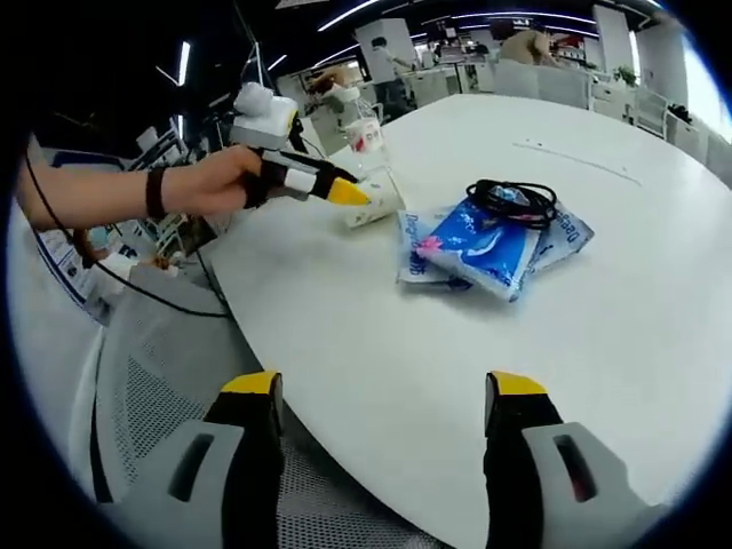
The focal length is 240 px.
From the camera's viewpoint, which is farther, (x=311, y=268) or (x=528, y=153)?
(x=528, y=153)

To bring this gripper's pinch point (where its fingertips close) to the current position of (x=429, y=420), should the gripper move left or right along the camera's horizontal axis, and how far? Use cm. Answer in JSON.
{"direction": "right", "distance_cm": 2.6}

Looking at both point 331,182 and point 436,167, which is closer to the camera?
point 331,182

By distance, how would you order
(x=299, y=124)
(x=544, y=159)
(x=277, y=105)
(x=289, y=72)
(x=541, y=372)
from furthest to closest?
1. (x=289, y=72)
2. (x=299, y=124)
3. (x=544, y=159)
4. (x=277, y=105)
5. (x=541, y=372)

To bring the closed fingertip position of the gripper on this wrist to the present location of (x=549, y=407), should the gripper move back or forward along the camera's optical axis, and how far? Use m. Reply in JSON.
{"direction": "back", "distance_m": 0.067}

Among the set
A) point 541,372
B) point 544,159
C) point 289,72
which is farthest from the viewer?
point 289,72

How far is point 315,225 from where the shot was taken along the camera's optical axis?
378 millimetres

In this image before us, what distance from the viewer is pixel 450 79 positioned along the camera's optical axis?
2803mm

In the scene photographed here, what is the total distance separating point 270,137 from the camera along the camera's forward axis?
211 millimetres

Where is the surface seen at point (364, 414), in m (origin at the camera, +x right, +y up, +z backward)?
(-0.011, -0.117, -0.166)

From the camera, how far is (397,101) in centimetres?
313.1

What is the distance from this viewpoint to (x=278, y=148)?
23.0 centimetres

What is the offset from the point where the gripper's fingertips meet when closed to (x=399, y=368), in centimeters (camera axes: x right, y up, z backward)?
(0.6, -2.8, -5.8)

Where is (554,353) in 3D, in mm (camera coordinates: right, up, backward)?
(141, -70, -147)

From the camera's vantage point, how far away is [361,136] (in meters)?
0.35

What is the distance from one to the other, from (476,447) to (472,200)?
0.24m

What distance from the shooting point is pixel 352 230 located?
1.096 ft

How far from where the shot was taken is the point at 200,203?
0.20 meters

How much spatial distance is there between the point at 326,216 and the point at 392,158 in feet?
0.68

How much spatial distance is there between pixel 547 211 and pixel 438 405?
21.8 centimetres

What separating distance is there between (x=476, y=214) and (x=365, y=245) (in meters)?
0.14

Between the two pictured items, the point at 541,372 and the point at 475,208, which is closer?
the point at 541,372

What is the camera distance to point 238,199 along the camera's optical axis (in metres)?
0.25

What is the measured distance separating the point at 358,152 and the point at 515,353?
0.37 m

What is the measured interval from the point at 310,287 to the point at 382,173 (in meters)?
0.17

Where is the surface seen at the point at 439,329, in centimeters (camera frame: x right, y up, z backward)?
(5.3, -5.4, -19.9)

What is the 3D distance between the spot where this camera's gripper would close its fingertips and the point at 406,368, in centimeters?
6.4
